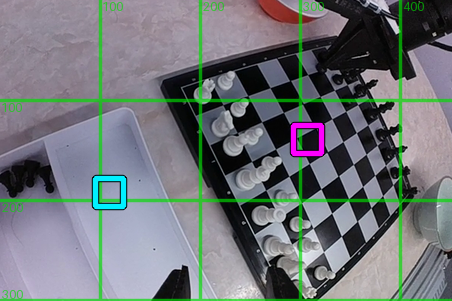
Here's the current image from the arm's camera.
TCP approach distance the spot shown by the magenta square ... 203 mm
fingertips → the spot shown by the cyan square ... 167 mm
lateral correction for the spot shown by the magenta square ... right
